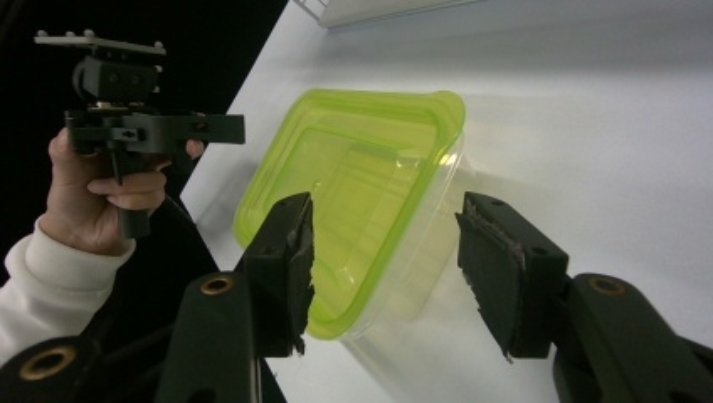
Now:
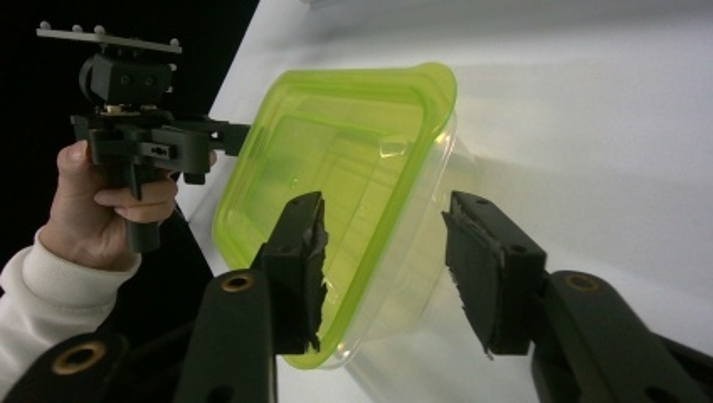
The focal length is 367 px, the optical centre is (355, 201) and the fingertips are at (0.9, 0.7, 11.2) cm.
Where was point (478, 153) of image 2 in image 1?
[478, 169]
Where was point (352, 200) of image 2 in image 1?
[365, 207]
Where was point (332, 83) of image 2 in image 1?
[352, 101]
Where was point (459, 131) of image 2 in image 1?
[465, 150]
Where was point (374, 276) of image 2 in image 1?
[384, 273]
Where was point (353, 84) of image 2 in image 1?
[373, 104]
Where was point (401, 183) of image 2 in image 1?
[412, 193]
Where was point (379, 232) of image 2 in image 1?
[391, 236]
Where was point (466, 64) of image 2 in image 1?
[472, 94]
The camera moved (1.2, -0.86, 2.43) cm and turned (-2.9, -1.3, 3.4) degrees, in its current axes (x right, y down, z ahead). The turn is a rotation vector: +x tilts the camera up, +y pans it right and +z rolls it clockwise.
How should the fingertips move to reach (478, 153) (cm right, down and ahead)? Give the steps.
In image 1: (478, 169)
Lens distortion: small
With the camera's turn undone = (478, 169) rotated by (2.9, 1.3, -3.4) degrees = (485, 142)
Shift in y = 142 - 153 = -11 px
Pixels from centre = 142 - 201 = -59 px
Depth = (focal length × move down - pixels from centre × move ahead) / shift = (367 × (-0.86) - (-59) × 2.43) / (-11) = (-315.62 - (-143.37)) / (-11) = -172.25 / (-11) = 15.7 cm
Right of the camera = (x - centre x) × depth / focal length = (478 - 355) × 15.7 / 367 = 5.3 cm
Down from the camera = (y - centre y) × depth / focal length = (153 - 201) × 15.7 / 367 = -2.1 cm
From the fingertips = (right, down, depth) - fingertips = (5.3, -2.1, 15.7) - (0.9, 0.7, 11.2) = (4.4, -2.8, 4.5) cm
Between the fingers? no
